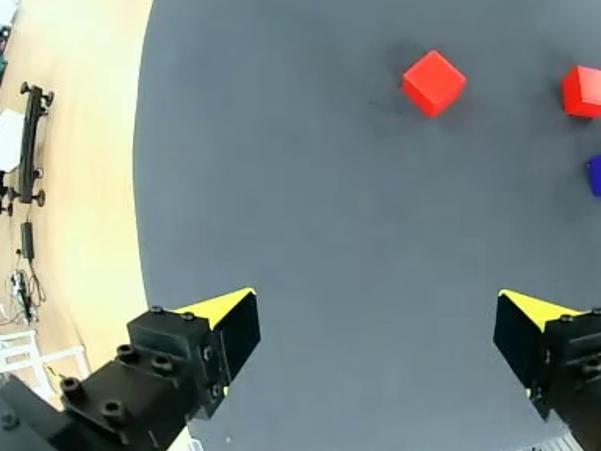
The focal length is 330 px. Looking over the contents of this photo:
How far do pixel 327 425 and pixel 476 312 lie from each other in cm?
15.0

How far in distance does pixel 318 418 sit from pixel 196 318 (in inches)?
8.01

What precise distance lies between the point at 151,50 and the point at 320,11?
0.186 meters

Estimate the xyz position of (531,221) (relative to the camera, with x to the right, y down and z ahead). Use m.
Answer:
(0.159, 0.002, 0.189)

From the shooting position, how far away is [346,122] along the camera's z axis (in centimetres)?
22.8

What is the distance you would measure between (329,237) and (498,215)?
12.0cm

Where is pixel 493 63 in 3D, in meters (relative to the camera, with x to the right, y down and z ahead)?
(0.142, -0.121, 0.194)

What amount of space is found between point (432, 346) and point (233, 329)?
0.167 meters

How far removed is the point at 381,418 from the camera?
0.223m

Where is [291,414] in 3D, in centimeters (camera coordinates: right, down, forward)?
(-1.6, 15.8, 24.5)

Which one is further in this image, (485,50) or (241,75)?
(241,75)

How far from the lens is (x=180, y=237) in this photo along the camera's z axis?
27.1cm

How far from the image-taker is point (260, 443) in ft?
0.839

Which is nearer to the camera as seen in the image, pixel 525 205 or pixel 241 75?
pixel 525 205

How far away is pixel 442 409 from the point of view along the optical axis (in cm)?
20.9

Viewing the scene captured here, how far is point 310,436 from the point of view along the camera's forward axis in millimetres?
241

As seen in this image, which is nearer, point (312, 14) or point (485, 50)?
point (485, 50)

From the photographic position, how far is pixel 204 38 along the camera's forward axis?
26.8cm

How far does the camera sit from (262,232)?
24.8 cm

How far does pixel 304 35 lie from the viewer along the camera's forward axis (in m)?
0.238

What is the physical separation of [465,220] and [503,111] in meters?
0.085
